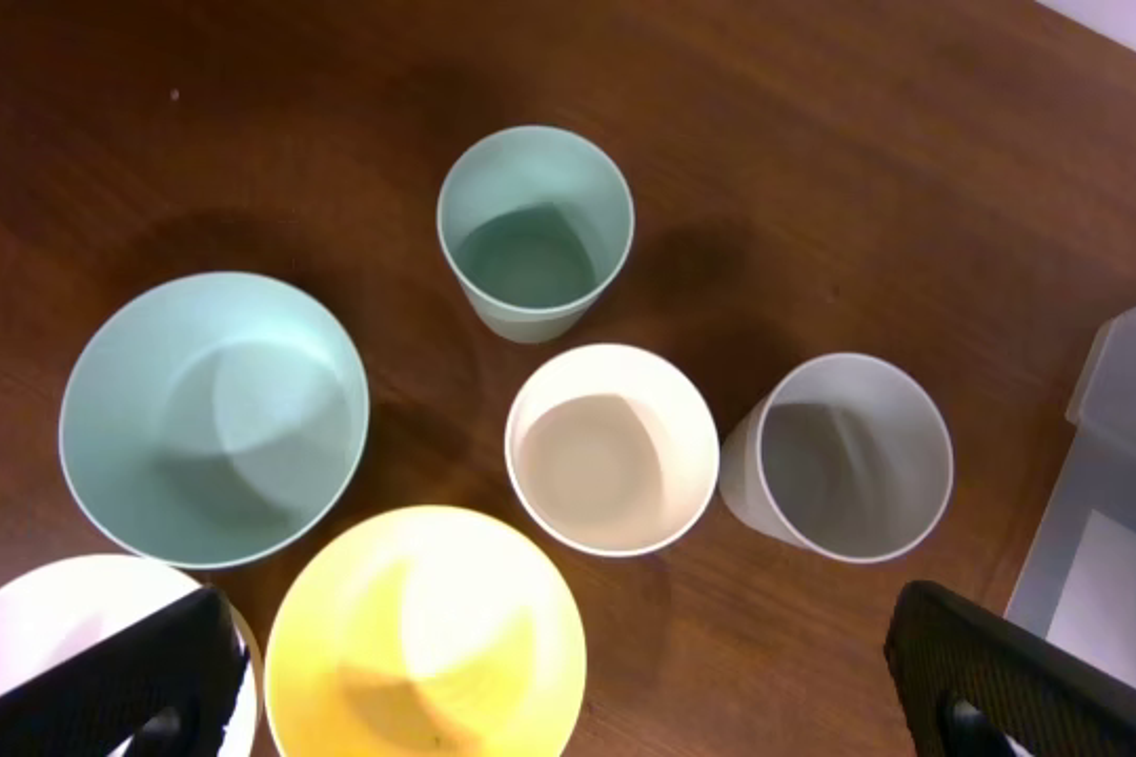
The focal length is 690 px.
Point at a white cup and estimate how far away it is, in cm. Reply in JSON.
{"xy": [838, 451], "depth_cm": 32.6}
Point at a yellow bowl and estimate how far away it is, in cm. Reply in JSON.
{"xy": [428, 633], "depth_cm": 30.3}
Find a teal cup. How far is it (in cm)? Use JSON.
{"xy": [217, 392], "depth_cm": 31.8}
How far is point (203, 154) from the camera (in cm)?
34.9
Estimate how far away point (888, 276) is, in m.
0.37
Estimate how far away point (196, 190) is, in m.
0.34
